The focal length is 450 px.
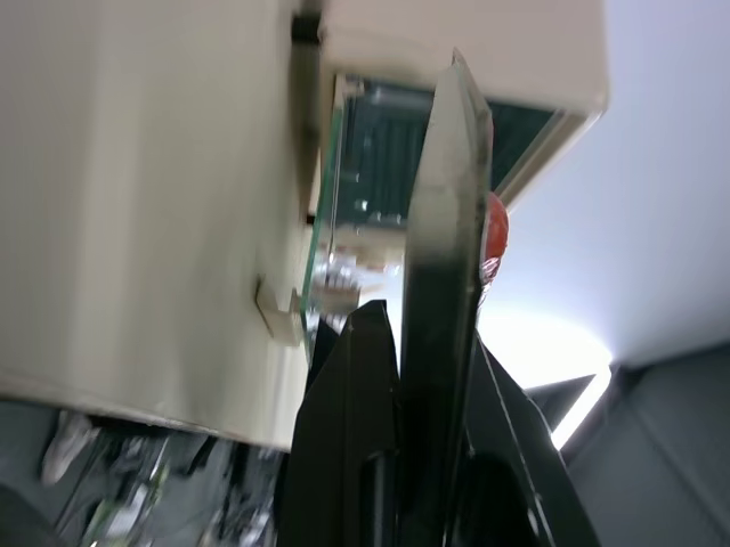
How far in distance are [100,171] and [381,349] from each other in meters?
0.06

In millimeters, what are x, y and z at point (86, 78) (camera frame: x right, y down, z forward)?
(-42, -30, 67)

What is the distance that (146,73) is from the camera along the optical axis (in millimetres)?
84

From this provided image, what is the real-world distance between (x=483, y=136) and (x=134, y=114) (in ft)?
0.21

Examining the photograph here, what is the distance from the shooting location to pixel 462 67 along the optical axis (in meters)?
0.07

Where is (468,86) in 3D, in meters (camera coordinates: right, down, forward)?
(0.016, -0.029, 0.068)

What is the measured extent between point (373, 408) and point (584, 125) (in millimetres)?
349

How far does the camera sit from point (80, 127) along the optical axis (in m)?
0.07

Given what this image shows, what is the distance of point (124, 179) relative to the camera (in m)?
0.08

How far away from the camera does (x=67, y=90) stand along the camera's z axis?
0.06 m

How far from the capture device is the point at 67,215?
67 mm

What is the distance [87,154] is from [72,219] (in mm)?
11

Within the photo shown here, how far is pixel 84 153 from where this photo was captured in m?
0.07

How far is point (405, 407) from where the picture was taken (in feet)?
0.22

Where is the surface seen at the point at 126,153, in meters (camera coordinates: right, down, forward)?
(-0.043, -0.022, 0.081)

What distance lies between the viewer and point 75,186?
0.07 m
